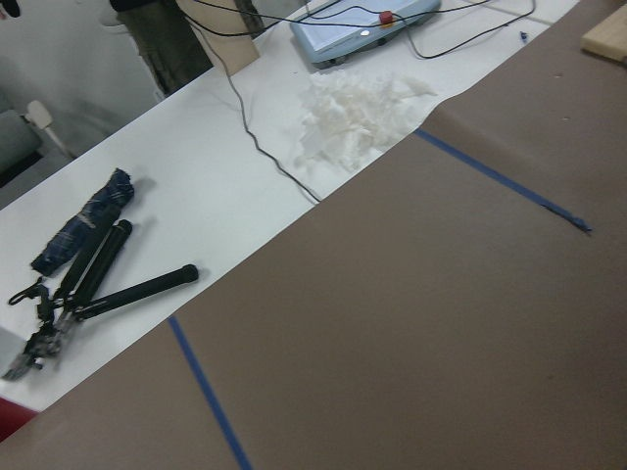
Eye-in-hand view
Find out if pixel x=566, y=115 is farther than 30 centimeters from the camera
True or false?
True.
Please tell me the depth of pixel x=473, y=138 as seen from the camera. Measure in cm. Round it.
About 56 centimeters from the camera.
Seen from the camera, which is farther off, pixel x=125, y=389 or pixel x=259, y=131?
pixel x=259, y=131
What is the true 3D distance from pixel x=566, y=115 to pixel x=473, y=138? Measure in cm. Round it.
About 11 centimeters, straight-line.
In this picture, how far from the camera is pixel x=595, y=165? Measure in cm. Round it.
Maybe 49 centimeters.
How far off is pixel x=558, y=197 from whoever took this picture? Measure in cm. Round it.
Roughly 48 centimeters.
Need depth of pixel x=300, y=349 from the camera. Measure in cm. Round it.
Estimated at 47 centimeters.
